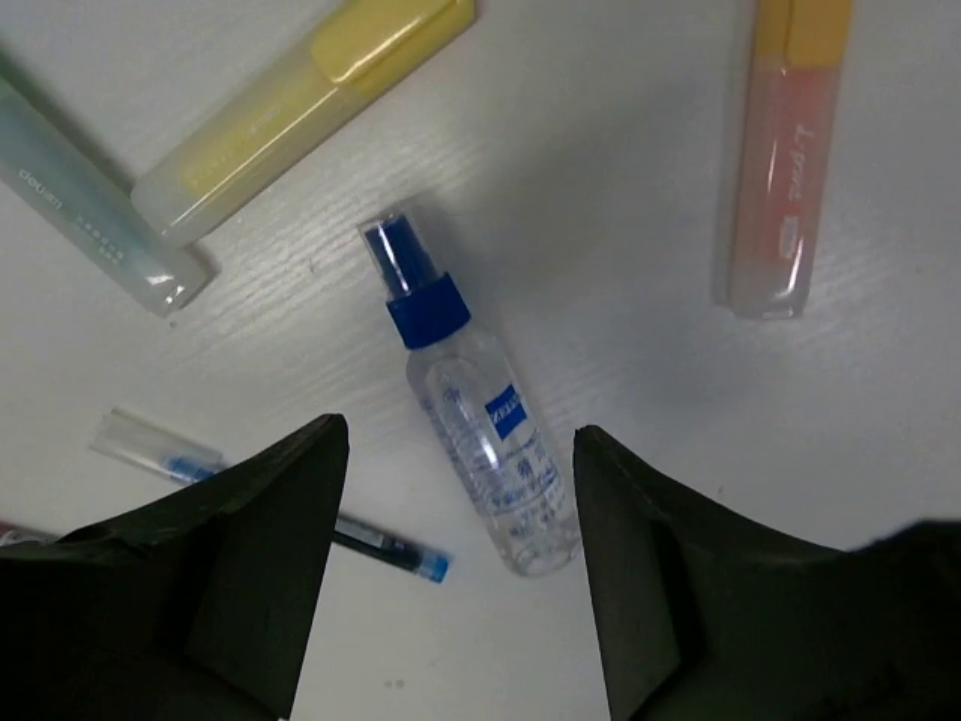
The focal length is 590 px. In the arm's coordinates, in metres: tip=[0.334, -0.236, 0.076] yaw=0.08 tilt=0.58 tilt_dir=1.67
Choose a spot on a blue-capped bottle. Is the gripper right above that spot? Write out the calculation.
Blue-capped bottle: at (478, 436)
Going straight down, the gripper lands at: (462, 388)
Gap right in the image ≈ 0.005 m
Gap up in the image ≈ -0.015 m
Image right, in the arm's axes = (cos(yaw), sin(yaw)) = (cos(0.08), sin(0.08)) = (0.997, 0.080)
Image up, in the arm's axes = (-sin(yaw), cos(yaw)) = (-0.080, 0.997)
Move = gap right · image right + gap up · image up = 0.005 · (0.997, 0.080) + (-0.015) · (-0.080, 0.997) = (0.006, -0.015) m
New position = tip + move = (0.334, -0.236) + (0.006, -0.015) = (0.340, -0.251) m
Length of the move = √(0.006² + (-0.015)²) = 0.016 m
Lined up (within 0.02 m)? 0.016 < 0.02, so yes
